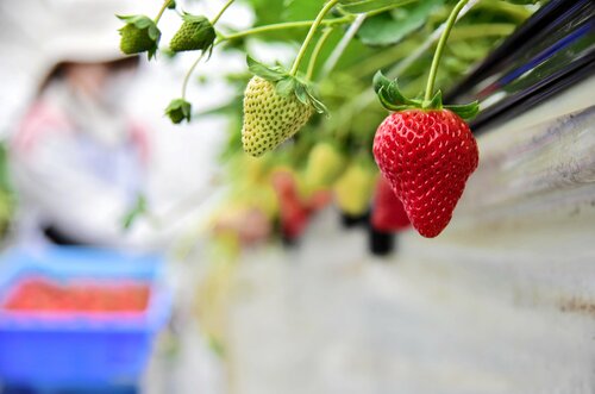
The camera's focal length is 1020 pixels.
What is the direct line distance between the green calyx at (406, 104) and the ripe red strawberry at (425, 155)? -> 0.8 inches
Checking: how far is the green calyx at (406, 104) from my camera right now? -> 14.3 inches
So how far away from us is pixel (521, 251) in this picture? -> 19.1 inches
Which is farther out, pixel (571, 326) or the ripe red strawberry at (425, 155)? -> Pixel (571, 326)
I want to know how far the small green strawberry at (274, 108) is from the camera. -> 13.9 inches
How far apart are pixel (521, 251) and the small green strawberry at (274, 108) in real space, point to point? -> 7.3 inches
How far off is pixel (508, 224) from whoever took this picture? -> 19.8 inches
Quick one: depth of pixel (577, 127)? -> 14.3 inches
